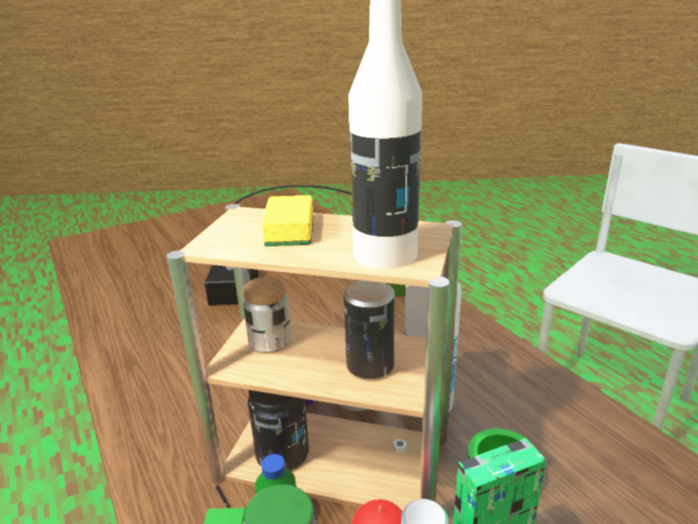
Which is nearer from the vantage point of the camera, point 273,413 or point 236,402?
point 273,413

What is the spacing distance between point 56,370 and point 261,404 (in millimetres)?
1792

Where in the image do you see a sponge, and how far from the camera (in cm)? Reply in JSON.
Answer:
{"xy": [288, 222], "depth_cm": 68.1}

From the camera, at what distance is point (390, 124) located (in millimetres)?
560

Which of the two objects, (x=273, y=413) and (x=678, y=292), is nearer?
(x=273, y=413)

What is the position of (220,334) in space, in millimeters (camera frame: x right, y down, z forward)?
(-275, 156, 1203)

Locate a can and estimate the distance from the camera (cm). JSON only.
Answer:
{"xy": [370, 329], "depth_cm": 71.0}

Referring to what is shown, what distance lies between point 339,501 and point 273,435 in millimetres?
136

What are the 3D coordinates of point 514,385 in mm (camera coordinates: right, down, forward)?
(303, 227, 1029)

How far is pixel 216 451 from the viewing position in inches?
32.38

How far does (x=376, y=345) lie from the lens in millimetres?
723

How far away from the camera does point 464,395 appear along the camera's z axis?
39.73 inches

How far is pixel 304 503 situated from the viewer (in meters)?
0.650

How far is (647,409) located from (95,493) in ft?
5.998

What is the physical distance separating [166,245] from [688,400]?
1.836 m

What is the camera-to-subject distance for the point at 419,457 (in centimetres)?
87.3

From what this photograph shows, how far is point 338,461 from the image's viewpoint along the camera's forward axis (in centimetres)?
87.2

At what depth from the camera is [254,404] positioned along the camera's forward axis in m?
0.804

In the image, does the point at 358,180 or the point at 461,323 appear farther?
the point at 461,323

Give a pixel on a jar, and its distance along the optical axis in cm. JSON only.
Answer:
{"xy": [278, 427], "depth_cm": 80.7}
